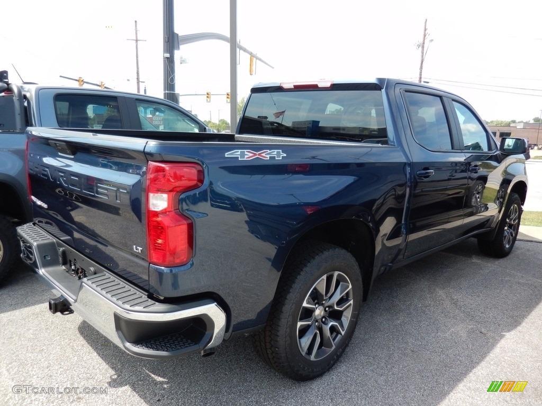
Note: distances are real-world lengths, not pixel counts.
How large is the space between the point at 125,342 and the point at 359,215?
1.59 metres

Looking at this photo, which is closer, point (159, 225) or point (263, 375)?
point (159, 225)

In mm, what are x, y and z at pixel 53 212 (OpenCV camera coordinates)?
(-1405, 63, 2604)

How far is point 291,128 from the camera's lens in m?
3.75

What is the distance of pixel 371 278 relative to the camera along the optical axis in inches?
118

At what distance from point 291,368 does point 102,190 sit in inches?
58.4

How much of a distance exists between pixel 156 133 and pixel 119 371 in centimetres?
194

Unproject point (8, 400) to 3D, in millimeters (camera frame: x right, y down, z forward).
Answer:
(-1508, 1140, 2314)

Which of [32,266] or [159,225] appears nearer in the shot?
[159,225]

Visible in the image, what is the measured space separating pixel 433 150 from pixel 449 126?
1.77ft

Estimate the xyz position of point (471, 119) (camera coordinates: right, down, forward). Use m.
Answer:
(2.07, -0.86, 4.17)

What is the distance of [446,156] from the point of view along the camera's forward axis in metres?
3.46

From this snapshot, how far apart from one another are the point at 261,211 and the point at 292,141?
1507 millimetres

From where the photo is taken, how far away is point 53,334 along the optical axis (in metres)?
3.04

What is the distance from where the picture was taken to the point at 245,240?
199 centimetres

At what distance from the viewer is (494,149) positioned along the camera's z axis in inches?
174

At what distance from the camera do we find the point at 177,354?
6.07 feet

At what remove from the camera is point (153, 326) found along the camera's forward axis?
1838mm

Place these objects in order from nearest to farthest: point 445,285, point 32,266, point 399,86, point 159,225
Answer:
point 159,225
point 32,266
point 399,86
point 445,285

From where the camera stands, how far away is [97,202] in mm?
2113

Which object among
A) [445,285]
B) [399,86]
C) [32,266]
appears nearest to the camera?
[32,266]

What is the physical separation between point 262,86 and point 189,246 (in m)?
2.58

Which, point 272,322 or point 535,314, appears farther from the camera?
point 535,314
